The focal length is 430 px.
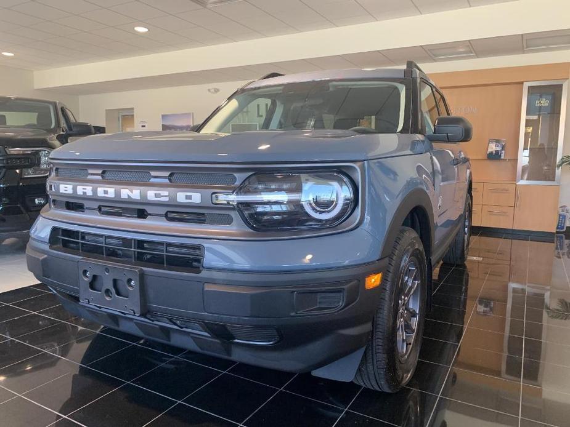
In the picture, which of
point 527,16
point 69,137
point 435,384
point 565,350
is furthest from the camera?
point 527,16

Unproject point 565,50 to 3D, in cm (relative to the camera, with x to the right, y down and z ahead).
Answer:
(455, -266, 702)

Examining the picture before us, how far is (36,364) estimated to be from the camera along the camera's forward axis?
85.6 inches

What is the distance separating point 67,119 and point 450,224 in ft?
15.1

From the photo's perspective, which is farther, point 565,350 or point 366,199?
point 565,350

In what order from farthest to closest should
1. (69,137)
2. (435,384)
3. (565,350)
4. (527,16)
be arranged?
(527,16)
(69,137)
(565,350)
(435,384)

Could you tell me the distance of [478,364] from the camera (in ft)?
7.43

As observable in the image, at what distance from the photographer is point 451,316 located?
296 cm

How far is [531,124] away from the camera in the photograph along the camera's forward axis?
7.05 m

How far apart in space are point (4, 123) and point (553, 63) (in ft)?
26.1

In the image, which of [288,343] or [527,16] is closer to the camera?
[288,343]

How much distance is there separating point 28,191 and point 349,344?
3707 millimetres

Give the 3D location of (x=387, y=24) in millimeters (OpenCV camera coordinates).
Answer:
(1593, -2941, 6734)

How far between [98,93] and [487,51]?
10922mm

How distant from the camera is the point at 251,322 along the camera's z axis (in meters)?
1.36

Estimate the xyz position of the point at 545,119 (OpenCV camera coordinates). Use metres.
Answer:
(4.22, -1.53, 7.00)

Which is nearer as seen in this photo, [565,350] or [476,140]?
[565,350]

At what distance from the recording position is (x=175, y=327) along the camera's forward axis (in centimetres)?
156

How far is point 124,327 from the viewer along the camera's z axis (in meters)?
1.75

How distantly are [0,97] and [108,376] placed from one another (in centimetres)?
469

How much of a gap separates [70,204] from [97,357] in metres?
0.90

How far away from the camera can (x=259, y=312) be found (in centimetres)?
133

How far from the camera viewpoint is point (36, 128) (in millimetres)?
4961
